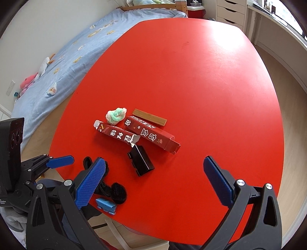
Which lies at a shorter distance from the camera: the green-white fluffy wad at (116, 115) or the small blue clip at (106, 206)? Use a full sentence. Between the green-white fluffy wad at (116, 115) and the small blue clip at (106, 206), the one that comes first in depth is the small blue clip.
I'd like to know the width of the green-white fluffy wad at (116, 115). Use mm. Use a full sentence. A grasp on the green-white fluffy wad at (116, 115) requires a jaw opening of about 23 millimeters.
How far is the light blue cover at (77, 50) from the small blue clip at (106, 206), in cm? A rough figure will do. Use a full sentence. The vector from the light blue cover at (77, 50) to the small blue clip at (106, 206) has a length of 108 centimeters.
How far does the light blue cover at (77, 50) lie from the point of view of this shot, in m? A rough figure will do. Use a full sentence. From the lens, the light blue cover at (77, 50) is about 0.69 meters away.
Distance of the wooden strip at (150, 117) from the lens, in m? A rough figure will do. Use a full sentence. From the lens, the wooden strip at (150, 117) is about 0.19 meters away.
